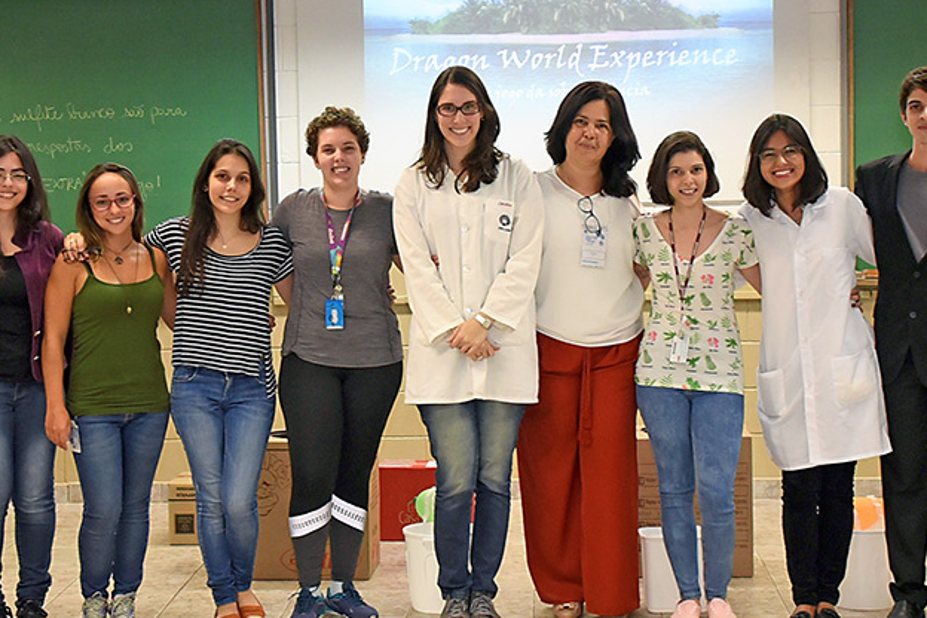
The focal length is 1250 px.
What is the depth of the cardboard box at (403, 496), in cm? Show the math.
Endpoints: (401, 460), (401, 541)
True span ≈ 32.2 cm
Span in the image = 541 - 460 = 81 px
Distance = focal length * true span / span in the image = 1250 * 32.2 / 81 = 496.9 cm
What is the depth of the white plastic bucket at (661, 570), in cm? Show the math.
Endpoints: (655, 526), (661, 614)
True span ≈ 27.4 cm
Span in the image = sqrt((661 - 655)^2 + (614 - 526)^2) = 88 px
Distance = focal length * true span / span in the image = 1250 * 27.4 / 88 = 389.2 cm
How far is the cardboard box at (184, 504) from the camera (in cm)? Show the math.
Endpoints: (181, 473), (183, 545)
True span ≈ 28.4 cm
Span in the image = sqrt((183 - 181)^2 + (545 - 473)^2) = 72 px
Distance = focal length * true span / span in the image = 1250 * 28.4 / 72 = 493.1 cm
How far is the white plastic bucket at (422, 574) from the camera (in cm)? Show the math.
Endpoints: (417, 522), (429, 614)
True span ≈ 29.3 cm
Span in the image = sqrt((429 - 417)^2 + (614 - 522)^2) = 93 px
Distance = focal length * true span / span in the image = 1250 * 29.3 / 93 = 393.8 cm
